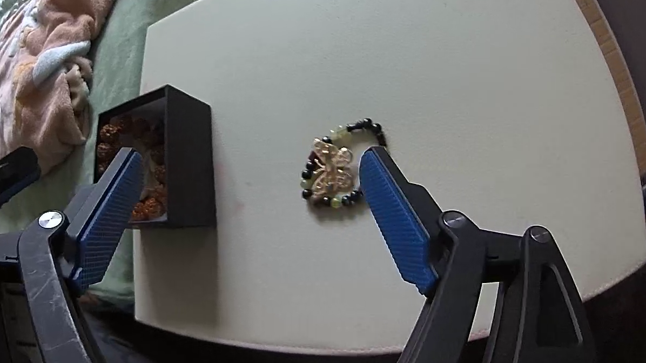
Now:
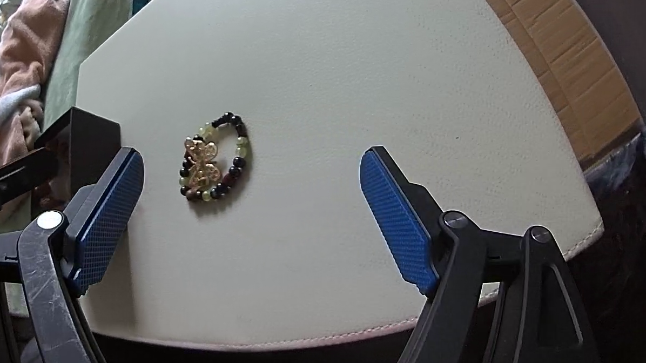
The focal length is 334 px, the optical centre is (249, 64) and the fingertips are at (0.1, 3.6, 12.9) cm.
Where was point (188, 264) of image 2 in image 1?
[300, 270]
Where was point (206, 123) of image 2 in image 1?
[339, 126]
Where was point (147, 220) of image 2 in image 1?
[248, 220]
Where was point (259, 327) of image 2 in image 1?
[378, 333]
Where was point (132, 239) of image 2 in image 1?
[224, 238]
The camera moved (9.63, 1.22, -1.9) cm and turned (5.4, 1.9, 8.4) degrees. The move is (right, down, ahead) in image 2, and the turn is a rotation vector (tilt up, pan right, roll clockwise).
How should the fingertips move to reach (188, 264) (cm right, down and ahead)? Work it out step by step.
Same point in image 1: (300, 270)
Lens distortion: too large to triangulate
Depth ≈ 20.7 cm
Right of the camera ≈ -4.4 cm
Down from the camera ≈ 14.5 cm
From the fingertips = (right, down, depth) − fingertips = (-4.4, 14.5, 20.7) − (0.1, 3.6, 12.9) = (-4.5, 10.9, 7.8) cm
Between the fingers? no
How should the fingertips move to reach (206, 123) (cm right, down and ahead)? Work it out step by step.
Same point in image 1: (339, 126)
Lens distortion: small
Corrected for the turn = (339, 126) rotated by (-5.4, -1.9, -8.4) degrees = (339, 145)
Parallax in x = 339 − 206 = 133 px
Pixels from centre = 339 − 249 = 90 px
Depth = (focal length × move right − pixels from centre × move ahead) / parallax = (334 × 9.63 − 90 × (-1.9)) / 133 = (3216.42 − (-171)) / 133 = 3387.42 / 133 = 25.5 cm
Right of the camera = (x − centre x) × depth / focal length = (206 − 249) × 25.5 / 334 = -3.3 cm
Down from the camera = (y − centre y) × depth / focal length = (123 − 64) × 25.5 / 334 = 4.5 cm
From the fingertips = (right, down, depth) − fingertips = (-3.3, 4.5, 25.5) − (0.1, 3.6, 12.9) = (-3.4, 0.9, 12.6) cm
Between the fingers? no
